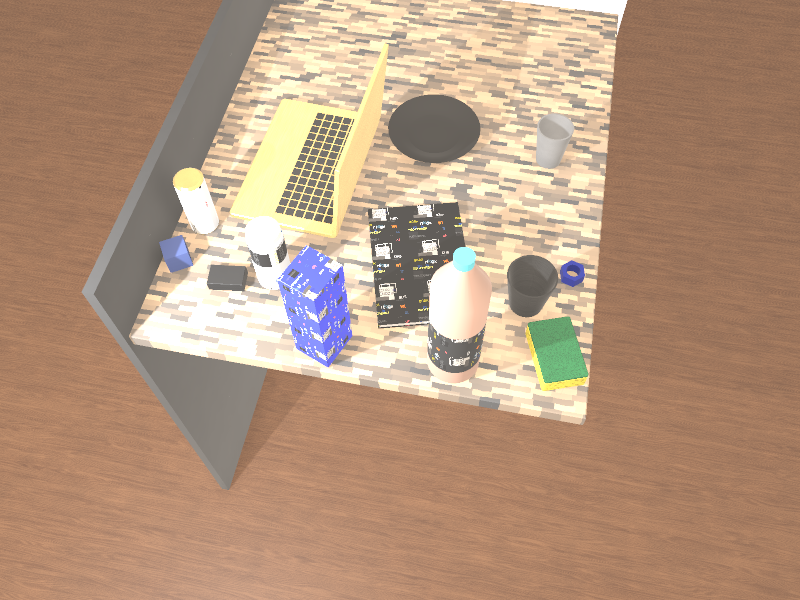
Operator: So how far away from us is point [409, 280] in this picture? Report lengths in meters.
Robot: 1.35 m, roughly.
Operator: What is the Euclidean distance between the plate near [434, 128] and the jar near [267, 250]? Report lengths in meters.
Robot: Somewhere around 0.49 m.
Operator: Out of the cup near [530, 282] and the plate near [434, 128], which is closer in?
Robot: That's the cup.
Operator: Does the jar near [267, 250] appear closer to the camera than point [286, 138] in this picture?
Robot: yes
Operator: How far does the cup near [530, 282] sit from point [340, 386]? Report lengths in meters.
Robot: Roughly 1.00 m in a straight line.
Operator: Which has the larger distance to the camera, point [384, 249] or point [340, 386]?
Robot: The more distant is point [340, 386].
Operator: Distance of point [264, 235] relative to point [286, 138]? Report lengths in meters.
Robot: Just about 0.36 m.
